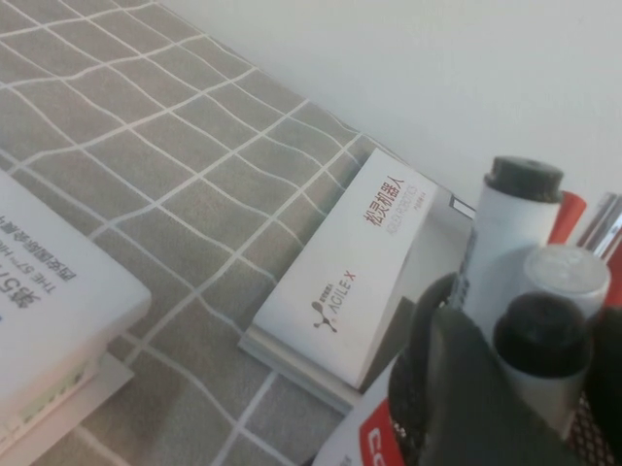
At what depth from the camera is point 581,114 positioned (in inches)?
15.81

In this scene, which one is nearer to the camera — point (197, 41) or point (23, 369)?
point (23, 369)

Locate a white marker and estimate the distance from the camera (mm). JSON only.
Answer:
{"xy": [510, 244], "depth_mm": 122}

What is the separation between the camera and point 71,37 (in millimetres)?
387

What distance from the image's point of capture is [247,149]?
1.226ft

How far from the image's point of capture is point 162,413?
0.21 meters

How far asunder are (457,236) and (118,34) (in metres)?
0.28

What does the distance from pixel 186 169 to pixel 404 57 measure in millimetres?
198

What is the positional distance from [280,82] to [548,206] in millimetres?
382

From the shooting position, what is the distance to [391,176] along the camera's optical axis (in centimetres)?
40.9

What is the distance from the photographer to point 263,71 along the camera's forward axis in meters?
0.48

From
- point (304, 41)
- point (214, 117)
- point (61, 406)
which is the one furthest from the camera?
point (304, 41)

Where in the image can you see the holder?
[595, 438]

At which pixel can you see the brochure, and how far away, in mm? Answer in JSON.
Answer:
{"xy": [340, 282], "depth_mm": 301}

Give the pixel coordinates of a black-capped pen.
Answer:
(536, 340)

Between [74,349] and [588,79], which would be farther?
[588,79]

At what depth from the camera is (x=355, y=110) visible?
46.8 cm

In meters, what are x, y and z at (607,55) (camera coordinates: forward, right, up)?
(0.379, 0.195, 0.118)

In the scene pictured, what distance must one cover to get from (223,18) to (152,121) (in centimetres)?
17.2

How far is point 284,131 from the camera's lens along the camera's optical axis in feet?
1.35

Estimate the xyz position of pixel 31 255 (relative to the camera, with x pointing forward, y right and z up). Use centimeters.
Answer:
(20.3, -9.3, -0.6)
